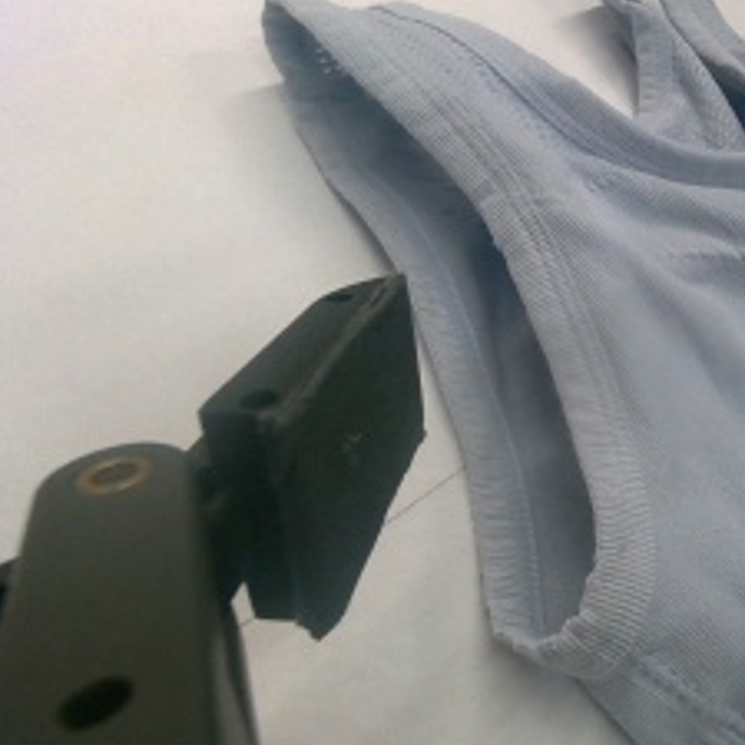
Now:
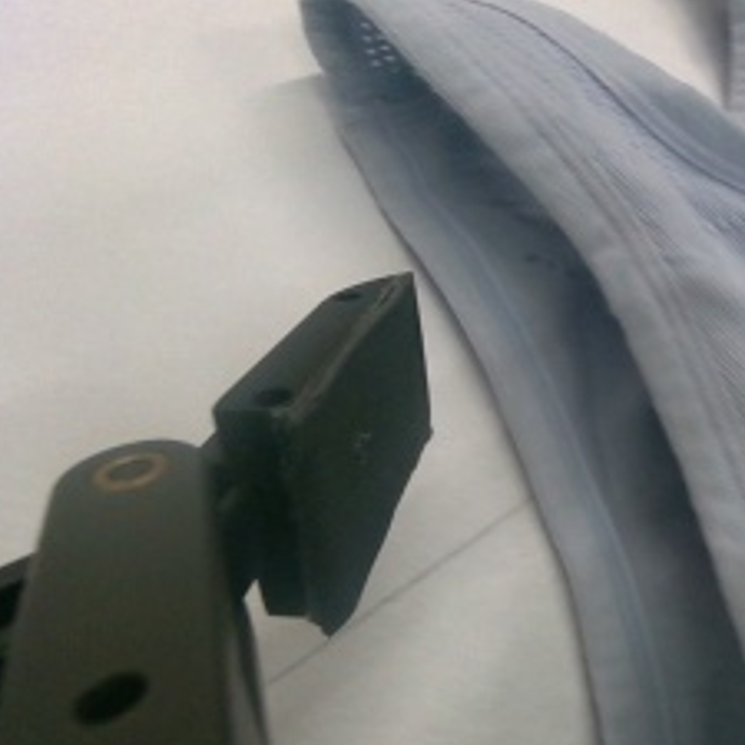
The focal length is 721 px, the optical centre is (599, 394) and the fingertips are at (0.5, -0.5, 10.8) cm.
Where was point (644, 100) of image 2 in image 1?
[537, 91]
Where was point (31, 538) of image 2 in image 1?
[13, 541]
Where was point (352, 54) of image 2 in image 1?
[307, 62]
